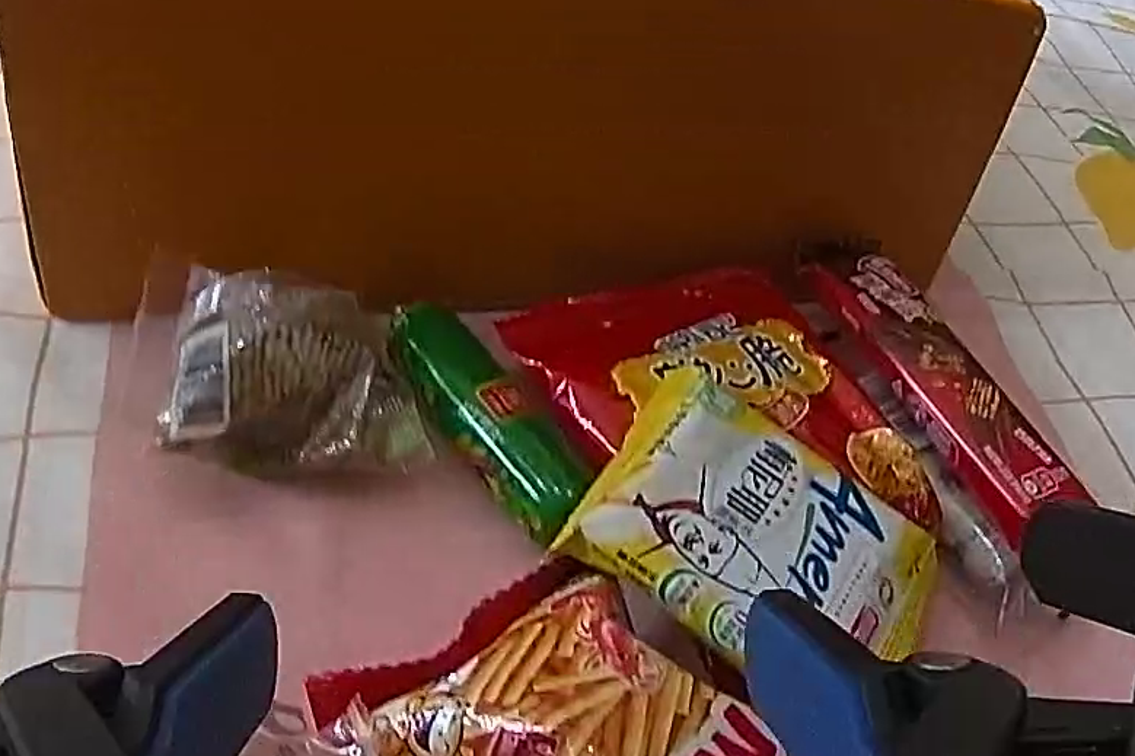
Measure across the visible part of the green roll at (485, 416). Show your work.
Actual size ≈ 2.3 cm
Opposite edges: (455, 443), (525, 384)
Size in the image = √((525 − 455)² + (443 − 384)²) = 92 px
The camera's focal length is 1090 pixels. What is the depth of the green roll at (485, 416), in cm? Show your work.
Depth = focal length × actual size ÷ size in the image = 1090 × 2.3 ÷ 92 = 27.2 cm
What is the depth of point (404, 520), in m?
0.263
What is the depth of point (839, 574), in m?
0.229
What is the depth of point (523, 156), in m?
0.279
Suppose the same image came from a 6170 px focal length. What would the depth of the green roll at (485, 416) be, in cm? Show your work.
Depth = focal length × actual size ÷ size in the image = 6170 × 2.3 ÷ 92 = 154.2 cm
